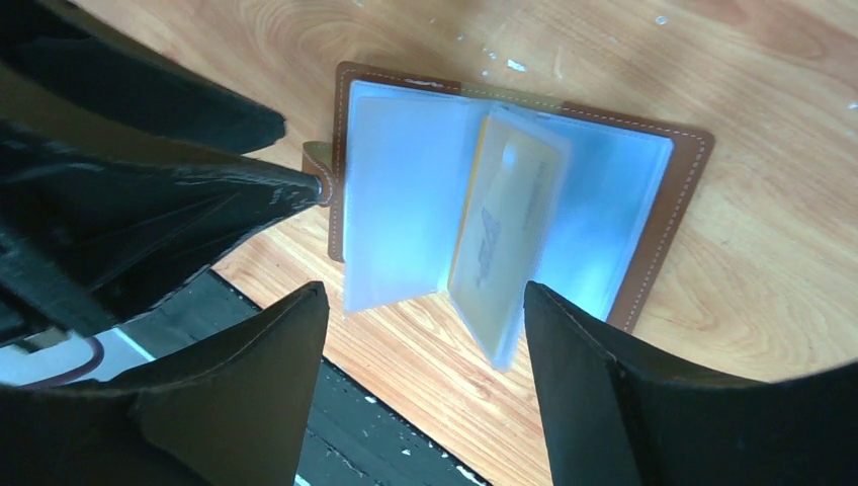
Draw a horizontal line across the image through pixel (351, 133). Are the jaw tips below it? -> yes
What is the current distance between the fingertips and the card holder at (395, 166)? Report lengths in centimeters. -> around 7 cm
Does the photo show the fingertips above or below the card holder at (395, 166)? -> below
